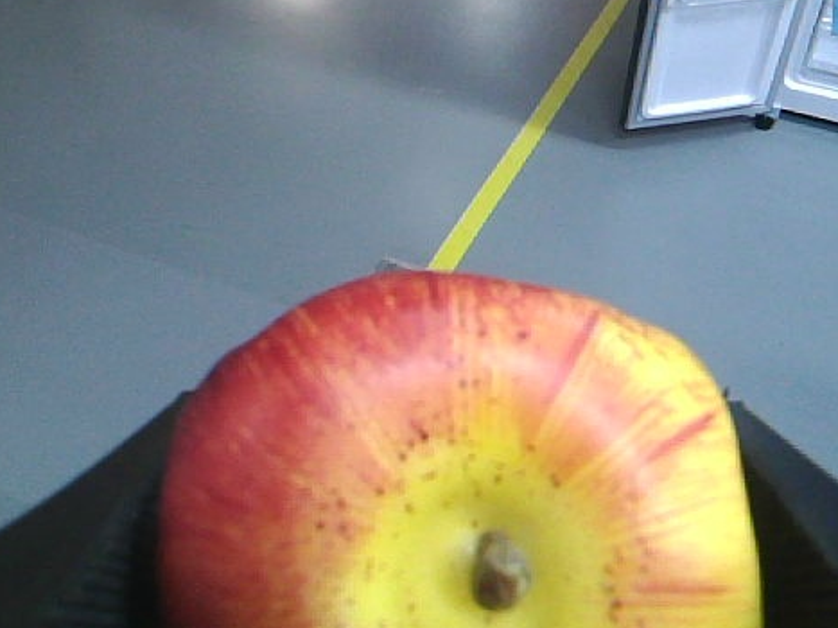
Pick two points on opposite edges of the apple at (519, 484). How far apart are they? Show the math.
Actual size ≈ 6.1 cm
Opposite edges: (164, 484), (741, 484)
Apparent size = 741 − 164 = 577 px
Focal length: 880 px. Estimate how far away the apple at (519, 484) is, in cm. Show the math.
Depth = focal length × actual size ÷ apparent size = 880 × 6.1 ÷ 577 = 9.3 cm
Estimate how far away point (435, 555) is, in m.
0.09
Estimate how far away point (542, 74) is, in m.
2.35
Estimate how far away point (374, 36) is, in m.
2.48
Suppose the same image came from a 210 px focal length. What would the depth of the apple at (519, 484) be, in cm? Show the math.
Depth = focal length × actual size ÷ apparent size = 210 × 6.1 ÷ 577 = 2.2 cm
